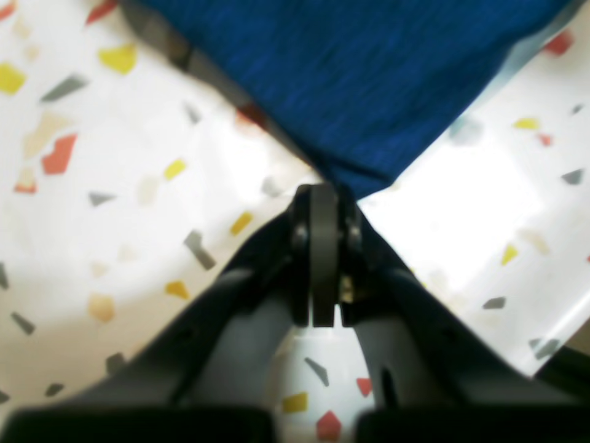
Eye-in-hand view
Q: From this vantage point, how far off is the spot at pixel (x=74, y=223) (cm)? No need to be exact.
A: 12 cm.
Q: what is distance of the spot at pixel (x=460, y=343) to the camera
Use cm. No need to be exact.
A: 6 cm.
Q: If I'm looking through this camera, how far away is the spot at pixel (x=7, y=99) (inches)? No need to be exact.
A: 5 in.
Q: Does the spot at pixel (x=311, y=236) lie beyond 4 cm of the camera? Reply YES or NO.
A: YES.
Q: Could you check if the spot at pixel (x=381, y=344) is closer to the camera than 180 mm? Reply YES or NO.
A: YES.
